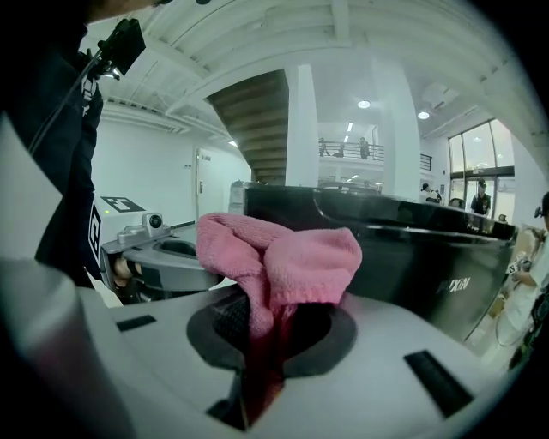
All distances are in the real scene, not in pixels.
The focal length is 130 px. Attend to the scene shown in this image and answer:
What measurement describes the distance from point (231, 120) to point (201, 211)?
252.0cm

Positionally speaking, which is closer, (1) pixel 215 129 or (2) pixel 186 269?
(2) pixel 186 269

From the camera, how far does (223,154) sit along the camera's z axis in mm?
3781

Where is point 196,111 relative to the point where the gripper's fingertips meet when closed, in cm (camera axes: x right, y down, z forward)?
(-146.0, -206.6, 176.7)

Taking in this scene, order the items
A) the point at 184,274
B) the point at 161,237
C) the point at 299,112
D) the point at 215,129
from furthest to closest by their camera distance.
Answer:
the point at 215,129
the point at 299,112
the point at 161,237
the point at 184,274

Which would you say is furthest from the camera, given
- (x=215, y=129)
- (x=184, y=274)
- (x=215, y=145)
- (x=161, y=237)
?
(x=215, y=145)

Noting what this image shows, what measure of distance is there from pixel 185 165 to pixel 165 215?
129.6cm

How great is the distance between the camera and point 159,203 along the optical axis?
7.599 feet

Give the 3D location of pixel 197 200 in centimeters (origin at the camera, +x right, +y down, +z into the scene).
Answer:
(-205.2, -45.1, 327.2)

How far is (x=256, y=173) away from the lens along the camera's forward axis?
332.5cm

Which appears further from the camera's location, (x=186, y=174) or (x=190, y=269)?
(x=186, y=174)

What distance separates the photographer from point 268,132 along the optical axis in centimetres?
211.8

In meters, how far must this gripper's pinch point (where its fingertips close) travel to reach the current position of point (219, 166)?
4.31

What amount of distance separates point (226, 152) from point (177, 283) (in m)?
4.59

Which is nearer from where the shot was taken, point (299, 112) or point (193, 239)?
point (299, 112)

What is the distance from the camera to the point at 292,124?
3.616 ft

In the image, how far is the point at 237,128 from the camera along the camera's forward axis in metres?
2.17

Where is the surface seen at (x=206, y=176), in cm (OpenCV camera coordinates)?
(-188.9, -115.6, 339.5)

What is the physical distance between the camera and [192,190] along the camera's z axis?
3.10m

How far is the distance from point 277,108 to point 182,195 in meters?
2.85

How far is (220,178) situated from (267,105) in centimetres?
278.7

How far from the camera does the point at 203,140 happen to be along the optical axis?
3.00 meters

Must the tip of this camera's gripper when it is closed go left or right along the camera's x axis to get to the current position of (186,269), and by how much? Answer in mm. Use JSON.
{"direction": "left", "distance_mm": 64}

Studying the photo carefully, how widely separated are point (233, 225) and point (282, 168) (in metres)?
3.07

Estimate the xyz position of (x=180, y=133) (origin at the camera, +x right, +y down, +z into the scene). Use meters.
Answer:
(-2.129, -1.933, 2.331)

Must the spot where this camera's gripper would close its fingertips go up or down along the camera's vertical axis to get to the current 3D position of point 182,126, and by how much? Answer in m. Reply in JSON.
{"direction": "up", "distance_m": 1.923}

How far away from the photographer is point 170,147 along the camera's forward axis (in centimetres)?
225.5
